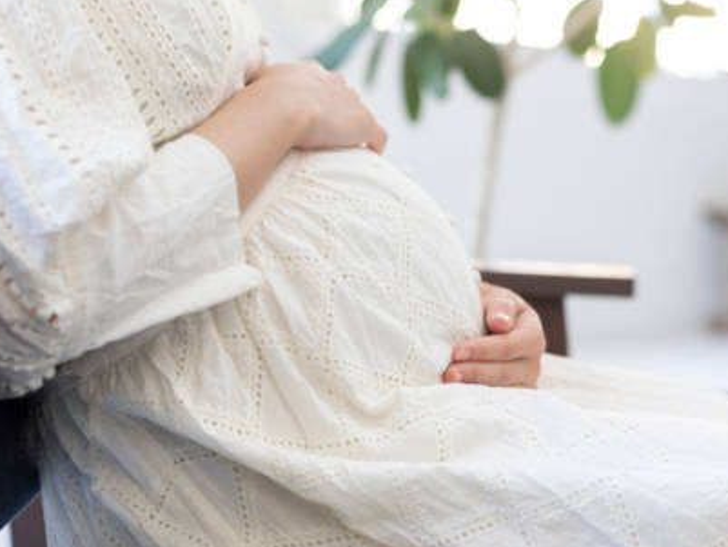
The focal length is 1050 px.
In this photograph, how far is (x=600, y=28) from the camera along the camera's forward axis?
8.58ft

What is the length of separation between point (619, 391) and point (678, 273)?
4.19 m

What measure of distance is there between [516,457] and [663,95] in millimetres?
4490

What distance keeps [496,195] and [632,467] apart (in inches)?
148

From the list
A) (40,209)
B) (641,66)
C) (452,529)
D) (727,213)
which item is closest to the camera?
(40,209)

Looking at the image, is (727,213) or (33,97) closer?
(33,97)

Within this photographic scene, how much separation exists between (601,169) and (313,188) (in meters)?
4.07

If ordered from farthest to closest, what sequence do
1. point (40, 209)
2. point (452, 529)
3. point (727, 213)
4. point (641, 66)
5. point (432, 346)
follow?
point (727, 213)
point (641, 66)
point (432, 346)
point (452, 529)
point (40, 209)

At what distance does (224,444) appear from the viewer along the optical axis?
0.73 metres

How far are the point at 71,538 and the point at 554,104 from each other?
4.03 metres

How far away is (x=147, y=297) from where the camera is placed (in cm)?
69

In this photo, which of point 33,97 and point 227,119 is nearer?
point 33,97

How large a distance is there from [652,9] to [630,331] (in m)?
1.46

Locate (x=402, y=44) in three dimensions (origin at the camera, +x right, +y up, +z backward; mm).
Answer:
(150, 891, -4108)

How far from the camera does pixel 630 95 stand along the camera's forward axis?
8.50 ft

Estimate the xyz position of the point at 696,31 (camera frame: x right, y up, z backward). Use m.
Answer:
(1.62, 1.18, -5.06)

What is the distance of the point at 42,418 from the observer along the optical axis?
86 centimetres

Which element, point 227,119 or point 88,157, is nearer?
point 88,157

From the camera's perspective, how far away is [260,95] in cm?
86

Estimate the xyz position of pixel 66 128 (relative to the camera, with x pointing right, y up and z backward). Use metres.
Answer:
(-0.18, 0.09, -0.65)

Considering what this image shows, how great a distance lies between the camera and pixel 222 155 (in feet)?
2.46

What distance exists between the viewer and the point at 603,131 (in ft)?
15.5

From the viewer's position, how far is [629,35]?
8.34 ft
